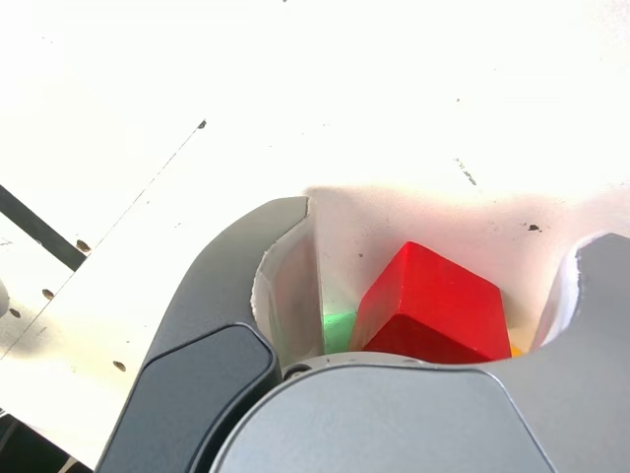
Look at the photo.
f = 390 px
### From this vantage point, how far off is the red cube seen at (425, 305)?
12.1cm

